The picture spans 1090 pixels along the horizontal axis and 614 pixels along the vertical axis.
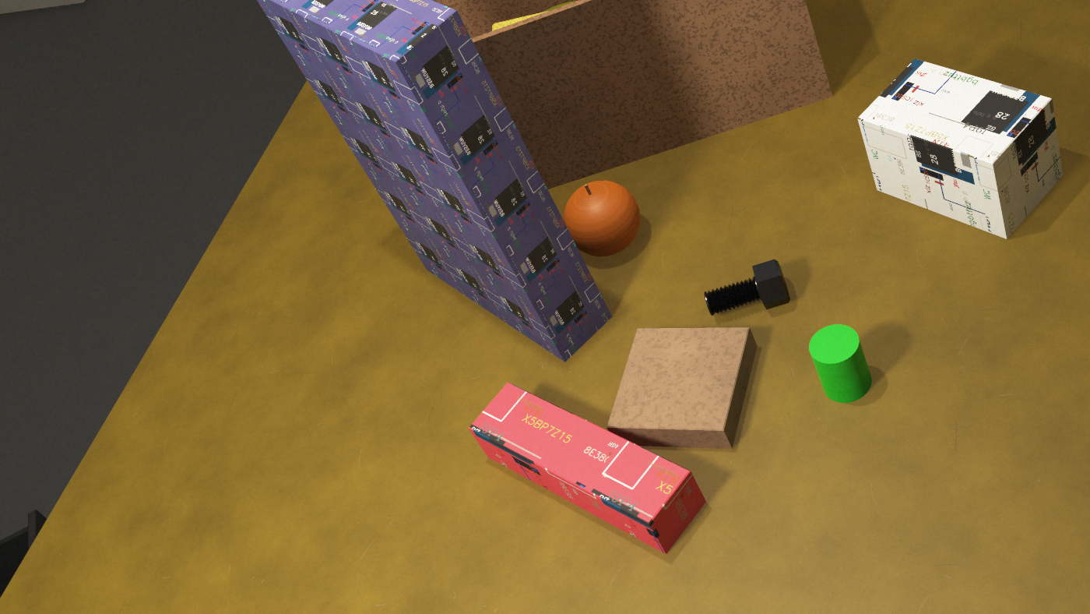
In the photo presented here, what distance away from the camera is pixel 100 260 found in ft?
8.813

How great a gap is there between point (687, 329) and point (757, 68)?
0.842 ft

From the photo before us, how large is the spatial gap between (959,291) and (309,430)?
20.72 inches

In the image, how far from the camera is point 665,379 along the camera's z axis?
994mm

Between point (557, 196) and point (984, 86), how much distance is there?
1.253ft

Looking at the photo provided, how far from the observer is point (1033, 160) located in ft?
3.204

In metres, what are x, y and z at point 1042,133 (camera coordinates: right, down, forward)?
(0.354, -0.123, 0.971)

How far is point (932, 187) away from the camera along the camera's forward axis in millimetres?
1014

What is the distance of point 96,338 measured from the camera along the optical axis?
8.272ft

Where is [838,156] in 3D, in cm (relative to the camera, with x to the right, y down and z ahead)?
(23.9, -12.3, 111.4)

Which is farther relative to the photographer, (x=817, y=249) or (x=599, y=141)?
(x=599, y=141)

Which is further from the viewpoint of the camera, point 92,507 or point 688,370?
point 92,507

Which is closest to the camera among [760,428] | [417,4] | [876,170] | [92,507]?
[417,4]

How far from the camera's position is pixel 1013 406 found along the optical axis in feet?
2.955

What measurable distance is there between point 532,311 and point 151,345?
437mm

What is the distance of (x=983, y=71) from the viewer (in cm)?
111.7

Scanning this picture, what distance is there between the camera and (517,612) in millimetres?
937
